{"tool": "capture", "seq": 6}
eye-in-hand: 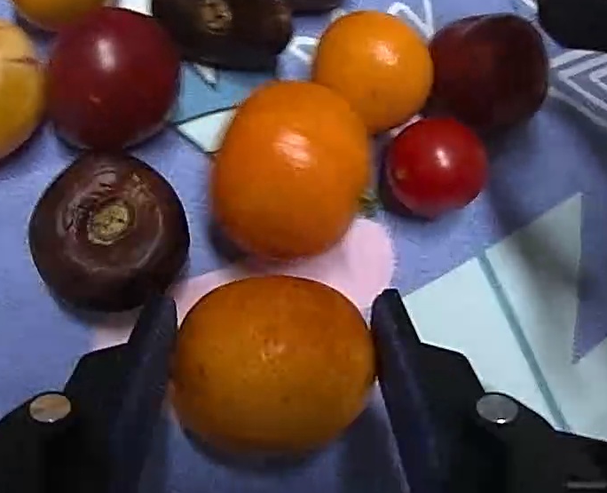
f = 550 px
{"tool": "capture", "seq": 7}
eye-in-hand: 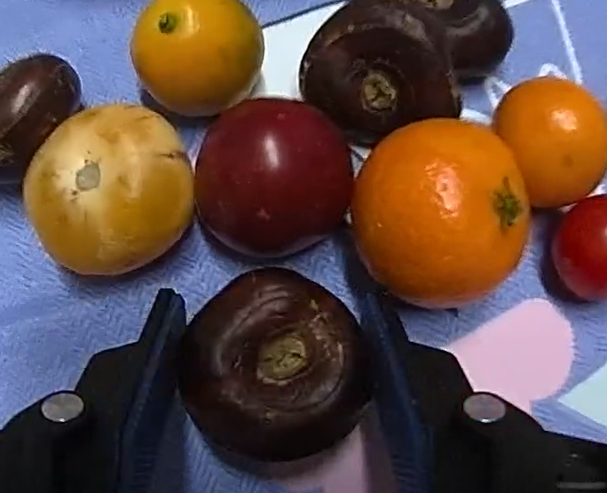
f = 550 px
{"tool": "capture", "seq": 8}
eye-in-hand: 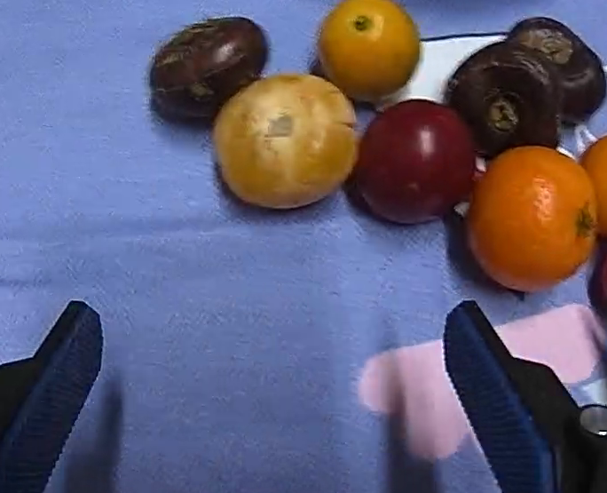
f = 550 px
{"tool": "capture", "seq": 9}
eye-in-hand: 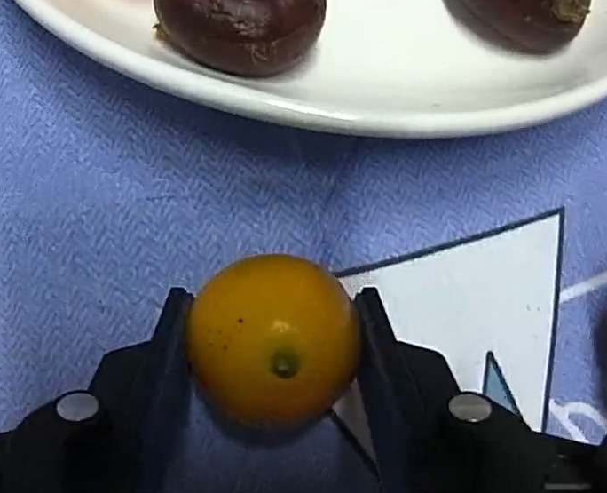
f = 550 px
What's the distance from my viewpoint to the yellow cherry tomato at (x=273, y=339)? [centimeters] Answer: 9
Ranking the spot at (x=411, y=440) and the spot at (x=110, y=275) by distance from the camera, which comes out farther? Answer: spot at (x=110, y=275)
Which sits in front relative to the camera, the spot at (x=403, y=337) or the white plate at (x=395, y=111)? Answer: white plate at (x=395, y=111)
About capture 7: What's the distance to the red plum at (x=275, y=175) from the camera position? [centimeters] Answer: 12
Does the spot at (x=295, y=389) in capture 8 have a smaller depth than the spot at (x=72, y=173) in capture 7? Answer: no
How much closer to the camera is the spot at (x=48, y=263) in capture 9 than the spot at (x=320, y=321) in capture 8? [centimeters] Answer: 4
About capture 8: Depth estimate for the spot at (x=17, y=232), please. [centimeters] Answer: 17
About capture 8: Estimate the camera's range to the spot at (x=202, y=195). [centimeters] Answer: 17
